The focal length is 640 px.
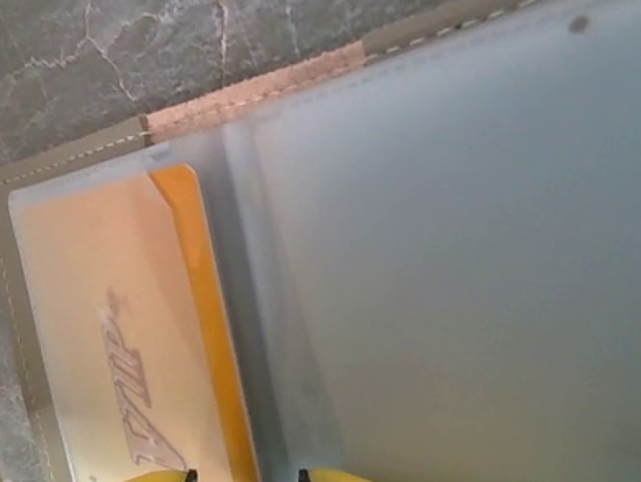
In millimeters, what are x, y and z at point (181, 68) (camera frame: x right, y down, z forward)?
(-23, -28, 103)

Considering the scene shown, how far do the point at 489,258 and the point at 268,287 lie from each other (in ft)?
0.111

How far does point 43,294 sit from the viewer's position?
0.135 metres

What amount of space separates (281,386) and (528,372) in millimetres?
37

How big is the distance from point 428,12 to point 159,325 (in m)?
0.068

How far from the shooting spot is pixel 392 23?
0.082 meters

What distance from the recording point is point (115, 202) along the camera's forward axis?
11.5cm

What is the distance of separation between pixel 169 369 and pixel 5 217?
0.063 meters

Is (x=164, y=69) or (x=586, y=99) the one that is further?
(x=164, y=69)

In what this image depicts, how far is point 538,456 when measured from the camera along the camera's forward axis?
8.0cm

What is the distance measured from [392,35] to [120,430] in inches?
3.64

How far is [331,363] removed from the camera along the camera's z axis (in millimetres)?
93

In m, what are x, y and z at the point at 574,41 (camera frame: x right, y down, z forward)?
(0.026, -0.021, 0.071)

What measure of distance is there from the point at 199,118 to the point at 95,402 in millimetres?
67

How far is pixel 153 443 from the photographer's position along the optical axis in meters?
0.120

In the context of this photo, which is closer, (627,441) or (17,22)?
(627,441)

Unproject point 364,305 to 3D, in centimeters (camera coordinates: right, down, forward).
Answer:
(0.6, 0.9, 8.9)

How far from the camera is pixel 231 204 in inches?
3.91

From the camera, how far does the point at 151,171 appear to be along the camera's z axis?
4.26 inches

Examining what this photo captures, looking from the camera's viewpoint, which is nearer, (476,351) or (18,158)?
(476,351)

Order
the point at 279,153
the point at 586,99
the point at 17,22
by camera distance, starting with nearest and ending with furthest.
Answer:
the point at 586,99, the point at 279,153, the point at 17,22

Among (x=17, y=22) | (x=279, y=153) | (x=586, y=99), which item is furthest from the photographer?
(x=17, y=22)

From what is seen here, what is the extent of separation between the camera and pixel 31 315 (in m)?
0.143
